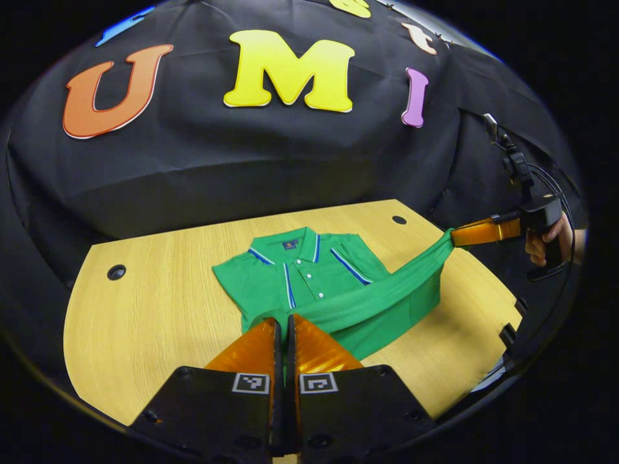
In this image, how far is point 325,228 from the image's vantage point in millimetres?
538

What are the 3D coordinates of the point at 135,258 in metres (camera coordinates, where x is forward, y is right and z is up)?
(0.341, -0.394, -0.068)

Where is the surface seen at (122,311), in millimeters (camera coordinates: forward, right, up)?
(220, -321, -159)

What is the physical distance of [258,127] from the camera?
406 mm

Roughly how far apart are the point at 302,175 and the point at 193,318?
461 millimetres

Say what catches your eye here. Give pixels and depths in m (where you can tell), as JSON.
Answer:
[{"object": "bottom hem", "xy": [386, 299]}, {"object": "wooden table", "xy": [154, 309], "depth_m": 0.250}]

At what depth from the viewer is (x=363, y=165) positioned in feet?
1.98

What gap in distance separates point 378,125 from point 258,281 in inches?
23.01

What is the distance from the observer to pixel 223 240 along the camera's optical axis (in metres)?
0.45

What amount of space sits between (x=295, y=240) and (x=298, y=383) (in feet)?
1.36

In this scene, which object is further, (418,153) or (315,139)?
(418,153)

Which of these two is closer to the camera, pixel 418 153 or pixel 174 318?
pixel 174 318

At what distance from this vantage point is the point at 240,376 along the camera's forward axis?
0.192 ft

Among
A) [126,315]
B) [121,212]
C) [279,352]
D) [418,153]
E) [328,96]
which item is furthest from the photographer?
[418,153]

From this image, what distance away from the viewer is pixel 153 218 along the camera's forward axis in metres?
0.41

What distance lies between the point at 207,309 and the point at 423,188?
3.148ft

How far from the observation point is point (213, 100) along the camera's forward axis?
320mm

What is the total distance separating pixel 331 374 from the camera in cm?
6.4
